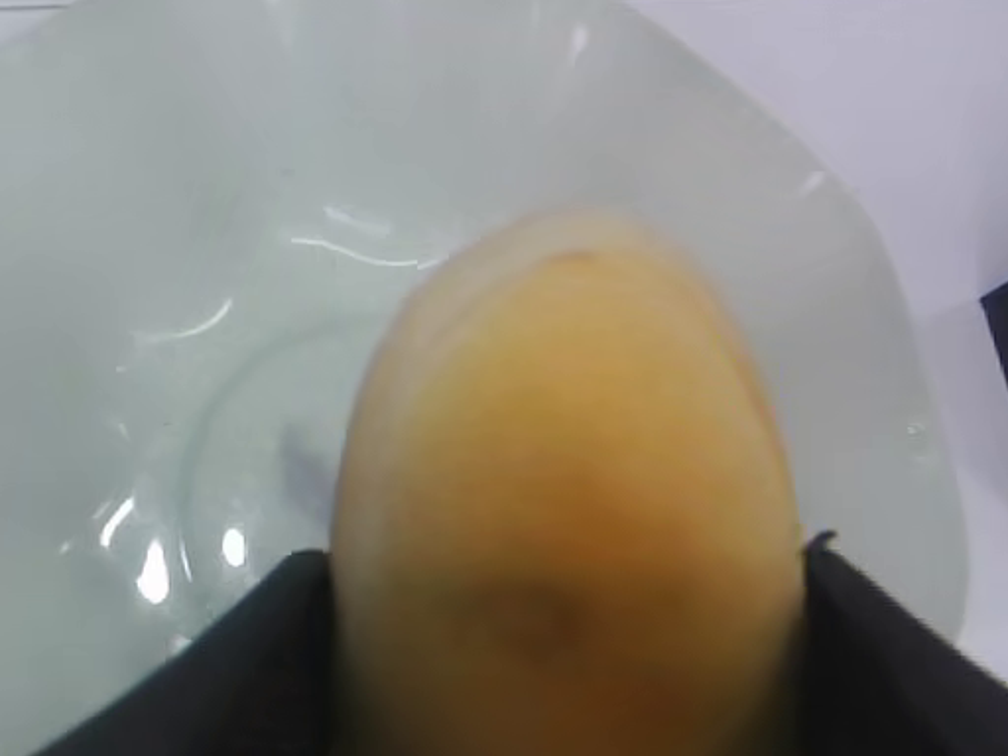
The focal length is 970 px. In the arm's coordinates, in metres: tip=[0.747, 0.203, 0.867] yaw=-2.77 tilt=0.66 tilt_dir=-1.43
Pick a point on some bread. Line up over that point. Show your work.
Bread: at (562, 516)
Going straight down, the gripper lands at: (562, 620)
Offset right in the picture ≈ -0.005 m
Offset up in the picture ≈ 0.009 m
Picture right, in the arm's axes = (cos(yaw), sin(yaw)) = (cos(-2.77), sin(-2.77)) = (-0.932, -0.363)
Picture up, in the arm's axes = (-sin(yaw), cos(yaw)) = (0.363, -0.932)
Move = offset right * picture right + offset up * picture up = -0.005 * (-0.932, -0.363) + 0.009 * (0.363, -0.932) = (0.008, -0.007) m
Goal = tip + move = (0.747, 0.203) + (0.008, -0.007) = (0.755, 0.196) m
Distance to move = sqrt(0.008^2 + (-0.007)^2) = 0.011 m
Lined up already (within 0.02 m)? 0.011 < 0.02, so yes
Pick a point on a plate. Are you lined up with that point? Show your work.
Plate: at (741, 182)
Going straight down, the gripper lands at: (562, 620)
Offset right in the picture ≈ 0.050 m
Offset up in the picture ≈ 0.093 m
Picture right, in the arm's axes = (cos(yaw), sin(yaw)) = (cos(-2.77), sin(-2.77)) = (-0.932, -0.363)
Picture up, in the arm's axes = (-sin(yaw), cos(yaw)) = (0.363, -0.932)
Move = offset right * picture right + offset up * picture up = 0.050 * (-0.932, -0.363) + 0.093 * (0.363, -0.932) = (-0.013, -0.105) m
Goal = tip + move = (0.747, 0.203) + (-0.013, -0.105) = (0.734, 0.098) m
Distance to move = sqrt((-0.013)^2 + (-0.105)^2) = 0.106 m
Lined up (within 0.02 m)? 0.106 >= 0.02, so no
